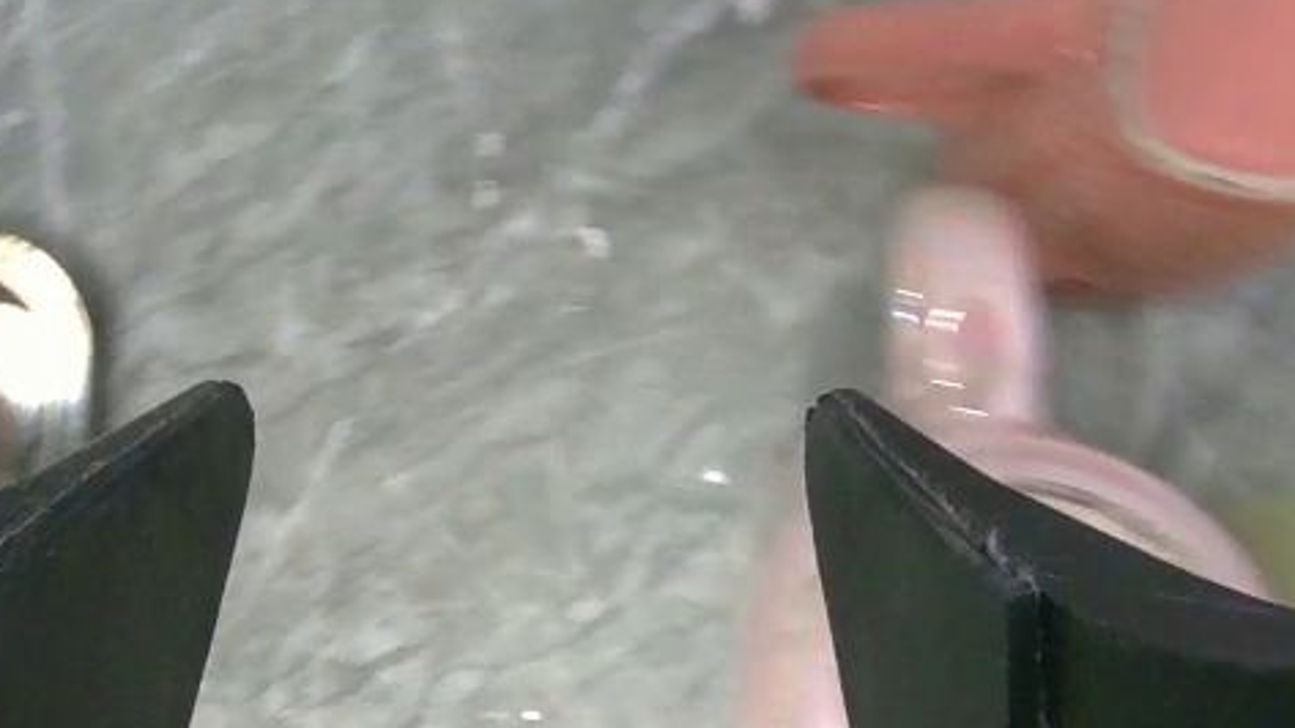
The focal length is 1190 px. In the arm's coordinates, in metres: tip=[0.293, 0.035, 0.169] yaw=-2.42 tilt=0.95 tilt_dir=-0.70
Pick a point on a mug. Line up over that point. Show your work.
Mug: at (1184, 97)
Going straight down, the gripper lands at: (680, 377)
Error right in the picture ~ 0.095 m
Error up in the picture ~ 0.049 m
Picture right, in the arm's axes = (cos(yaw), sin(yaw)) = (cos(-2.42), sin(-2.42)) = (-0.751, -0.661)
Picture up, in the arm's axes = (-sin(yaw), cos(yaw)) = (0.661, -0.751)
Move = error right * picture right + error up * picture up = 0.095 * (-0.751, -0.661) + 0.049 * (0.661, -0.751) = (-0.039, -0.100) m
New position = tip + move = (0.293, 0.035) + (-0.039, -0.100) = (0.254, -0.065) m
Length of the move = sqrt((-0.039)**2 + (-0.100)**2) = 0.107 m
Lined up before the move (within 0.02 m)? 0.107 >= 0.02, so no
